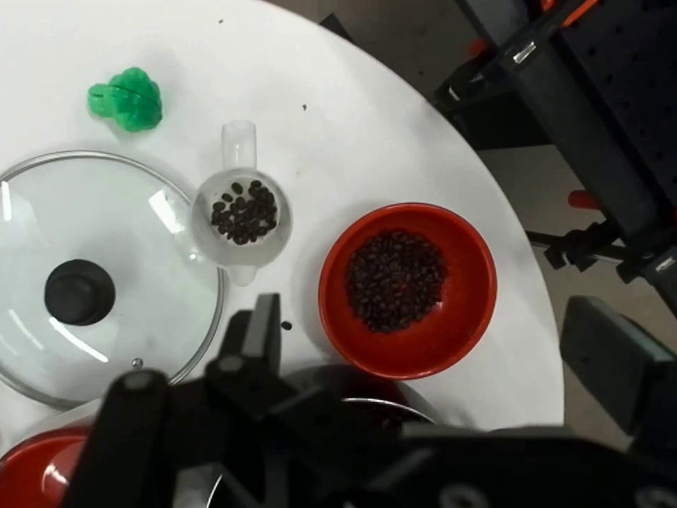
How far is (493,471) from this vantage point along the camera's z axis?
0.089 m

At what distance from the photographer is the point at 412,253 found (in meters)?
0.539

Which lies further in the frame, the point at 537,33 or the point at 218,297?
the point at 218,297

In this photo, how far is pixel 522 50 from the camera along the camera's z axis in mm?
395

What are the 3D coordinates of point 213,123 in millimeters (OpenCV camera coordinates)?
(-118, -122, 484)

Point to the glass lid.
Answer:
[147,276]

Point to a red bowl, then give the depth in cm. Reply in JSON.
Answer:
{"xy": [466, 297], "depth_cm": 52.8}

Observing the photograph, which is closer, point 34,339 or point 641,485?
point 641,485

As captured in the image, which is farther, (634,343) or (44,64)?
(44,64)

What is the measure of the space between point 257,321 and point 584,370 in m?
0.095

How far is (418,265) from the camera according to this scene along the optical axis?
542 millimetres

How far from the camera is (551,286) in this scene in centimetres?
140.6

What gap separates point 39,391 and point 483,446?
0.509 metres

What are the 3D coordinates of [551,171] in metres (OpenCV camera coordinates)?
(0.512, -0.198, 1.266)

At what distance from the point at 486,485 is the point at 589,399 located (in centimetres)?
161.3

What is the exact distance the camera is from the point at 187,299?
495 mm

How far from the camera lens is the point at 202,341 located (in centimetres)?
50.3

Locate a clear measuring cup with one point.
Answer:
[241, 258]

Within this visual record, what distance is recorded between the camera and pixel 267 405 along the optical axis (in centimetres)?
10.1

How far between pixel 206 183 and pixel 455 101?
0.792 feet
